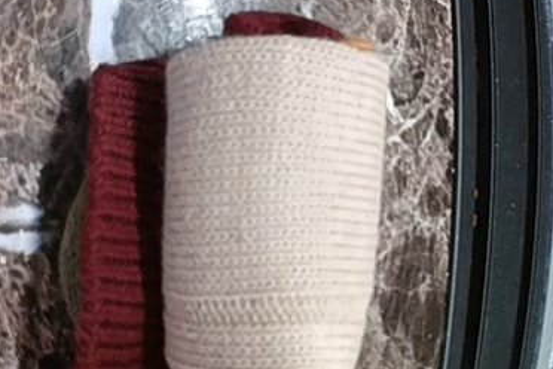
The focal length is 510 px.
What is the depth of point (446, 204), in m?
0.141
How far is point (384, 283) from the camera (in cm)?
13.0
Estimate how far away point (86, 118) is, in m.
0.094
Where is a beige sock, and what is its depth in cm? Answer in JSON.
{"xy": [274, 116], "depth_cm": 7.6}
